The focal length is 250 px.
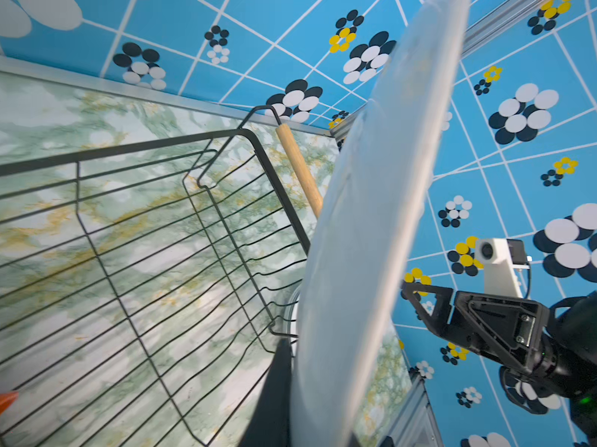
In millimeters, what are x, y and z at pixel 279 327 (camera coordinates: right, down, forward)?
(-34, 177, 470)

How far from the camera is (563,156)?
0.49 metres

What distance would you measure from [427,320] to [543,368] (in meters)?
0.12

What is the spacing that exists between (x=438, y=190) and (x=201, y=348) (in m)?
0.64

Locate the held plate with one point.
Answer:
[369, 231]

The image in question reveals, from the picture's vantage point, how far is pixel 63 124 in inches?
12.66

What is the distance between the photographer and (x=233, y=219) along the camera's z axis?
46.1 cm

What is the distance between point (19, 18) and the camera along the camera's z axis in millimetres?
283

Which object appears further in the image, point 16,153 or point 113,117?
point 113,117

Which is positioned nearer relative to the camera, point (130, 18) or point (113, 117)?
point (130, 18)

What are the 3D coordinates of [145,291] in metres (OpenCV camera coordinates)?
(-0.206, 0.084, 0.341)

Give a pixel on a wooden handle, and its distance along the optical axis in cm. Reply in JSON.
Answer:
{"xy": [299, 170], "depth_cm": 31.6}

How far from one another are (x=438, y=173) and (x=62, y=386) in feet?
2.55

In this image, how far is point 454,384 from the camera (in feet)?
2.29

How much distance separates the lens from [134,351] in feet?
1.04

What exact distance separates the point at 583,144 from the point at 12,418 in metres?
0.90

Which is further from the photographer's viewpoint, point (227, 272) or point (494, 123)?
point (494, 123)

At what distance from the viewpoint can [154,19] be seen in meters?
0.33

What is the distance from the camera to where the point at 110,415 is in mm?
292
